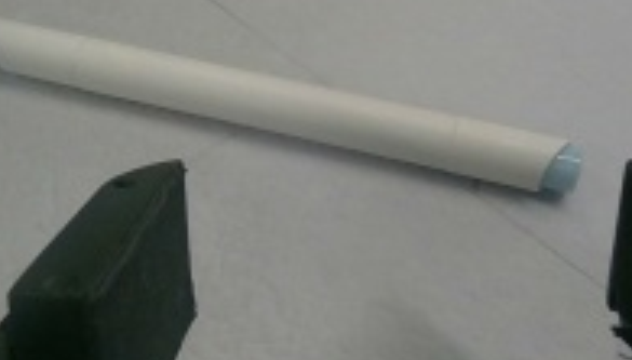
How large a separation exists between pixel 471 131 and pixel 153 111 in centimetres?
7.6

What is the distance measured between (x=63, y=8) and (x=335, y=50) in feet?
0.26

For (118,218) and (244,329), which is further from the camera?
(244,329)

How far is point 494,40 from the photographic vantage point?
0.632 ft

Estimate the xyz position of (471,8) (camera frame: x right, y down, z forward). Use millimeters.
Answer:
(45, -50, 201)

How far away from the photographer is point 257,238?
150 mm

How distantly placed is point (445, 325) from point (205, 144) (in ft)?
0.23

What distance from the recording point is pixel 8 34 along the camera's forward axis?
17.3cm

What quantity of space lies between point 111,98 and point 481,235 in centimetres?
9.5

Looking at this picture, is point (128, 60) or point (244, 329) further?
point (128, 60)

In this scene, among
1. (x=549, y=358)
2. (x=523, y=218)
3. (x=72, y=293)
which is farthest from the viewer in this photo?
(x=523, y=218)

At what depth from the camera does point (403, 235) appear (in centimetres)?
15.1

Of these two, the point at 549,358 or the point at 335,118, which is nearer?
the point at 549,358

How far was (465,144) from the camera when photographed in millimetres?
154

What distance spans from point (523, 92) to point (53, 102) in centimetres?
11.8

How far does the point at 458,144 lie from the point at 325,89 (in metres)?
0.03

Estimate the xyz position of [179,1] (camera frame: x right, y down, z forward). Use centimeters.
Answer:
(-3.9, -5.1, 20.1)

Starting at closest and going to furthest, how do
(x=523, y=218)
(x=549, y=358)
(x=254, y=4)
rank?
1. (x=549, y=358)
2. (x=523, y=218)
3. (x=254, y=4)

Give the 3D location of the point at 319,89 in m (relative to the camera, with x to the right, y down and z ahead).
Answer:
(0.001, -0.021, 0.163)

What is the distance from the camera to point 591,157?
0.546 feet

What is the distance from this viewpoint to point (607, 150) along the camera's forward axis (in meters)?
0.17

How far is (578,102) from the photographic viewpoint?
0.18 m

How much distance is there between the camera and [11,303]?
6.8cm
